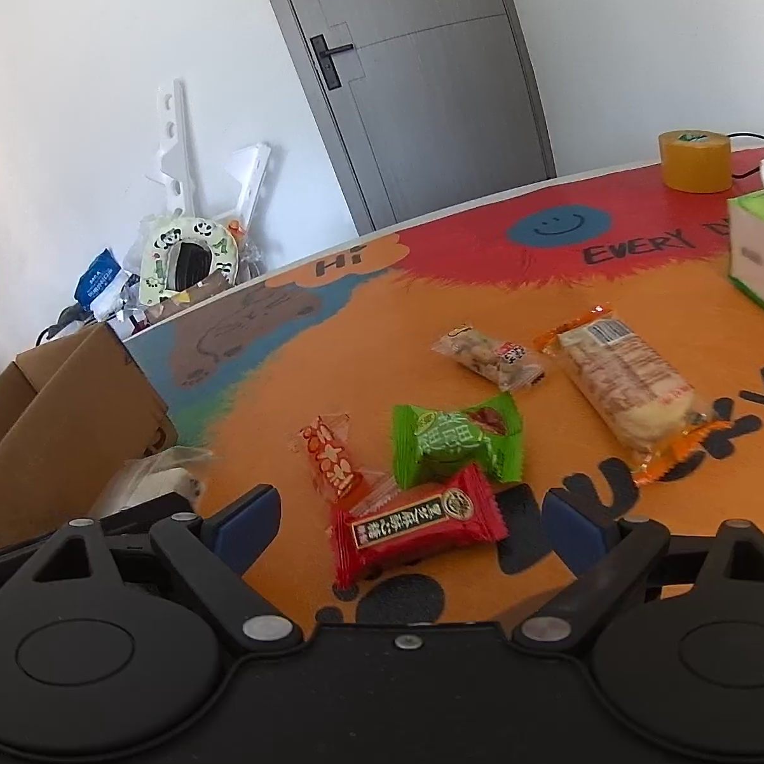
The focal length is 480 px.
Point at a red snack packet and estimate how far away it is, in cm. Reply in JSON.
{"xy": [431, 520], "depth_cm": 17.7}
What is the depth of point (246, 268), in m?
1.681
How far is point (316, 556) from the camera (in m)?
0.203
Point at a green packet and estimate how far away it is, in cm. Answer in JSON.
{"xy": [435, 442], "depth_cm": 20.1}
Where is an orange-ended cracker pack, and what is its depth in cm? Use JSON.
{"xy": [643, 399], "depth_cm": 18.5}
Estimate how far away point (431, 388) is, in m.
0.271
